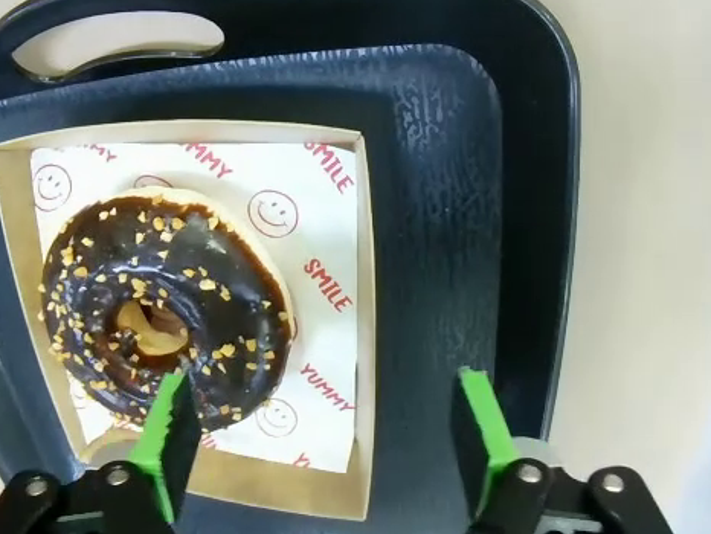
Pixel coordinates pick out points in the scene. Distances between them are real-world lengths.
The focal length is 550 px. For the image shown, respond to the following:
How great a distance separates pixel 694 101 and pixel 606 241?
2.18 inches

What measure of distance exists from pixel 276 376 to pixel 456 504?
116 millimetres

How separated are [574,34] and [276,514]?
247 mm

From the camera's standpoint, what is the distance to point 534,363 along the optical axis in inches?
6.87

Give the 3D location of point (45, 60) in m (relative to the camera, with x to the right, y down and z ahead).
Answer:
(-0.115, -0.076, 0.173)

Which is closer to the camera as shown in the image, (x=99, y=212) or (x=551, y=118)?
(x=551, y=118)

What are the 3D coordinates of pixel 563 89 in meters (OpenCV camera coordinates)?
(0.054, -0.045, 0.131)

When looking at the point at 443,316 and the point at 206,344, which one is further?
the point at 443,316

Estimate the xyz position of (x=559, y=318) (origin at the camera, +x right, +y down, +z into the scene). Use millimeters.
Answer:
(61, 16, 159)

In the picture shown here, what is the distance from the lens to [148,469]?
9.9 centimetres

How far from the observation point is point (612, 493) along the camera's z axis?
0.092 m

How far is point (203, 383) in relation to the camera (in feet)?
0.585

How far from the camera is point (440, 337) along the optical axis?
0.198m

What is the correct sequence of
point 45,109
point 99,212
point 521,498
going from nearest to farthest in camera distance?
point 521,498, point 99,212, point 45,109

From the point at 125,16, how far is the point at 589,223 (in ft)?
0.557

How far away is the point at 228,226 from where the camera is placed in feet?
0.540

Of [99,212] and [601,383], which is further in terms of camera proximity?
[601,383]

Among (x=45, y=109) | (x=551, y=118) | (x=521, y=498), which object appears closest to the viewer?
(x=521, y=498)

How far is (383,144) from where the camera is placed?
17.1cm

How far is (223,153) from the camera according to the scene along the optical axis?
169mm

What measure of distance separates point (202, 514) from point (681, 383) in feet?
0.793

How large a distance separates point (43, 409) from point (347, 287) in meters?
0.197

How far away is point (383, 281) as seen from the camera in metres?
0.191
